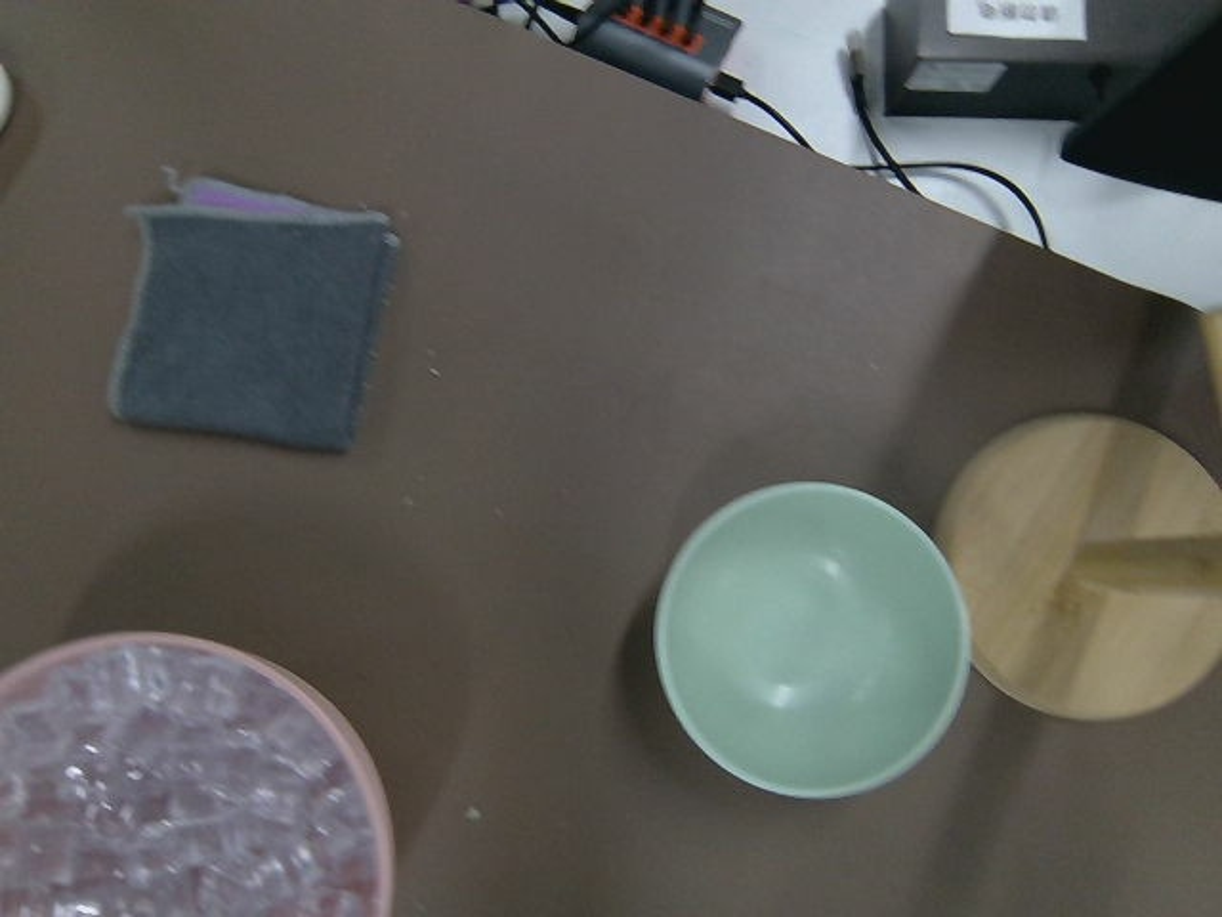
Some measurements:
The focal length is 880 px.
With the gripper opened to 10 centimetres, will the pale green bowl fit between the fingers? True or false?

False

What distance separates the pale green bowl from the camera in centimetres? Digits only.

42.6

